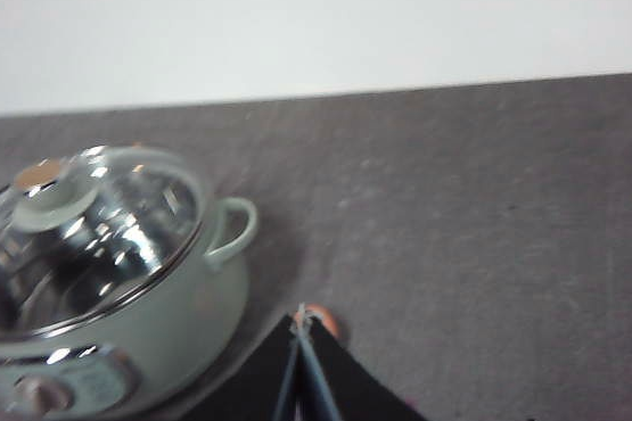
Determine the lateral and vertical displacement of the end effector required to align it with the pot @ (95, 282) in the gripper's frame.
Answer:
To center the pot @ (95, 282) on the tool axis, the gripper moves 21.1 centimeters to the left and 16.8 centimeters down.
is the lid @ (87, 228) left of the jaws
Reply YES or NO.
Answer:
YES
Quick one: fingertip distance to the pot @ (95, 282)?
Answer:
44.0 centimeters from the fingertips.
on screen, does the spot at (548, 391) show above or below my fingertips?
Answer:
In the picture, the spot at (548, 391) is below the fingertips.
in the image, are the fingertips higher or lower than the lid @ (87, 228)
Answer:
The fingertips are lower in the image.
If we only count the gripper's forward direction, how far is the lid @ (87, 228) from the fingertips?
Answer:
That'd be 34.8 centimeters.
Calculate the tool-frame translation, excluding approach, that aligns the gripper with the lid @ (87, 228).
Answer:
Shift 20.9 centimeters to the left and 10.8 centimeters down.
